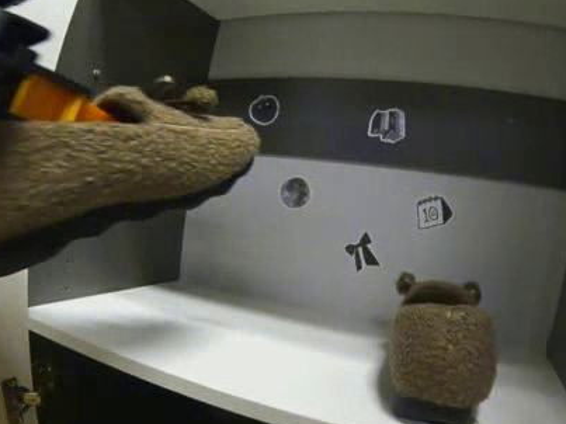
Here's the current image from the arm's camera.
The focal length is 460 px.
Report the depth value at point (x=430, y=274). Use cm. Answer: approximately 49.0 cm
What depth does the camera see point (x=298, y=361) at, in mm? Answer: approximately 353 mm
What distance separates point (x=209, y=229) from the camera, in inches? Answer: approximately 23.8 in
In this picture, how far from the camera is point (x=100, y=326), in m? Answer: approximately 0.374 m
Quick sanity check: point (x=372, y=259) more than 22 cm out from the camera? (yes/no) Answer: yes
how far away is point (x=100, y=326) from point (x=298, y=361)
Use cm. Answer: approximately 18.5 cm
